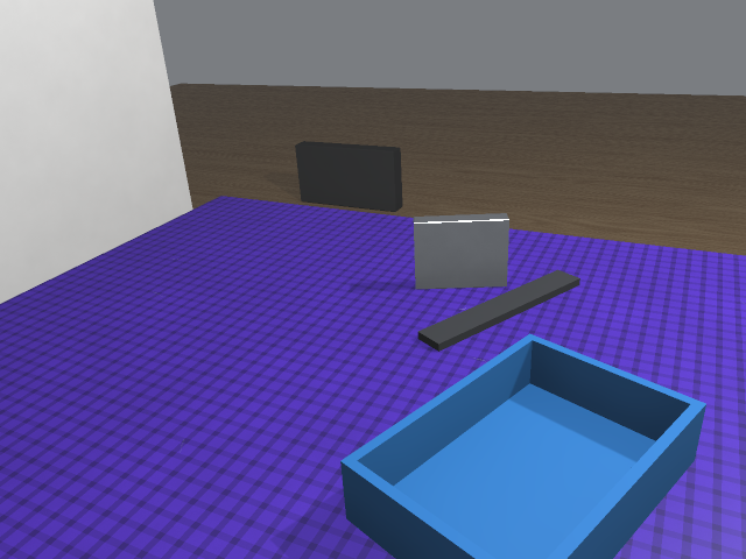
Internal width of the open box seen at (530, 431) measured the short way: 11.3cm
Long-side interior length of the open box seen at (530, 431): 17.2cm
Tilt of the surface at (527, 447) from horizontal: 0 deg
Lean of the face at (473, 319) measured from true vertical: 89 deg
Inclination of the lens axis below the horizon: 26 deg
